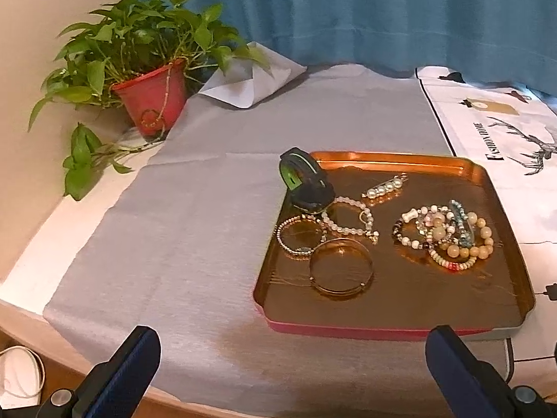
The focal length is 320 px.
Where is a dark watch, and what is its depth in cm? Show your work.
Position in the image: (306, 182)
Endpoints: (288, 151), (321, 212)
Span in the image = sqrt((321 - 288)^2 + (212 - 151)^2) = 69 px
Actual span: about 7.6 cm
Depth = focal length * actual span / span in the image = 320 * 7.6 / 69 = 35.2 cm
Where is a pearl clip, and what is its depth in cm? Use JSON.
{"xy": [385, 187], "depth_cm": 36.6}
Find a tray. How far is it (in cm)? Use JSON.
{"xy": [398, 313], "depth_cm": 25.5}
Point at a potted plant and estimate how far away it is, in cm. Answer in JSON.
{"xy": [151, 92], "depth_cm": 49.7}
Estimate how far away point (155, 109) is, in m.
0.52
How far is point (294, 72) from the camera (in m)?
0.63
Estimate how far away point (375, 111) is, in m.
0.53
